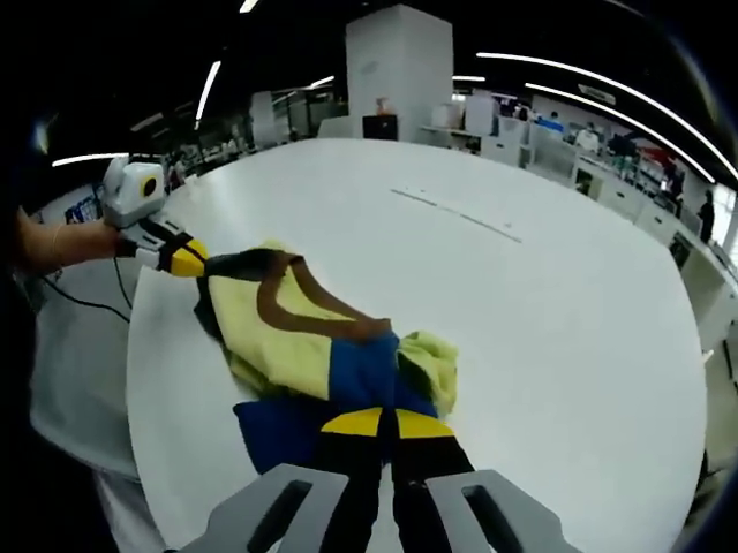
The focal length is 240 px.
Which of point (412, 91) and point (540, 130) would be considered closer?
point (540, 130)

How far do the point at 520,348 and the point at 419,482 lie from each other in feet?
0.60

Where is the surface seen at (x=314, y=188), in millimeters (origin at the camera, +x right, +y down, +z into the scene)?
(-165, -258, 533)

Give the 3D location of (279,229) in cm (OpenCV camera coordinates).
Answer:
(-17.8, -11.4, 38.7)

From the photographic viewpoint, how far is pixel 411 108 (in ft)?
7.44

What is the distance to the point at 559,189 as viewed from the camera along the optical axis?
1.799 ft

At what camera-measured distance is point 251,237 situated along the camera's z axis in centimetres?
37.5

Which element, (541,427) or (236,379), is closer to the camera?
(541,427)

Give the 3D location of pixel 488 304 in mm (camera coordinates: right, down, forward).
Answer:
(111, 10, 240)

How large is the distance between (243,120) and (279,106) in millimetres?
805

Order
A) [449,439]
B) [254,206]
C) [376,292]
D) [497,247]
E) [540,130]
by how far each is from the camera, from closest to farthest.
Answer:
[449,439] → [376,292] → [497,247] → [254,206] → [540,130]

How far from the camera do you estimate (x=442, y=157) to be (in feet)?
2.42

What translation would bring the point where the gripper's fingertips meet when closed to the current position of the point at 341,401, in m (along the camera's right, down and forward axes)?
(-0.034, 0.005, 0.000)

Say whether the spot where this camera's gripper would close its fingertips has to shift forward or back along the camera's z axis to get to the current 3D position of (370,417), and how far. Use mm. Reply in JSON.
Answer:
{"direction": "back", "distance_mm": 31}

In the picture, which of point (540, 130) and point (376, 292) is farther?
point (540, 130)

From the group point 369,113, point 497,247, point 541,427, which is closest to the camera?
point 541,427

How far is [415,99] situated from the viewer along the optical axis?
223.5 centimetres

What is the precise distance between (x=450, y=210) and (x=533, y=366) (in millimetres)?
309

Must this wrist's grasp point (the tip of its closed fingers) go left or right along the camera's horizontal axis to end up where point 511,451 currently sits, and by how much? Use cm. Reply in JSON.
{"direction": "right", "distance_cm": 8.3}

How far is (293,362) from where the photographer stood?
13.9 centimetres

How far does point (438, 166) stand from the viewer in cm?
63.7

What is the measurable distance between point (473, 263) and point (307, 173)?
599 millimetres

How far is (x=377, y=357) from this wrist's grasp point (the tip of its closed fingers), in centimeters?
2.8

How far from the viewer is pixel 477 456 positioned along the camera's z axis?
0.14 m

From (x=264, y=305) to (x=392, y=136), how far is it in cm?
272.3

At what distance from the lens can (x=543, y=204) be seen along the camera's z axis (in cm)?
44.6

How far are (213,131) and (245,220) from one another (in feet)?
16.99
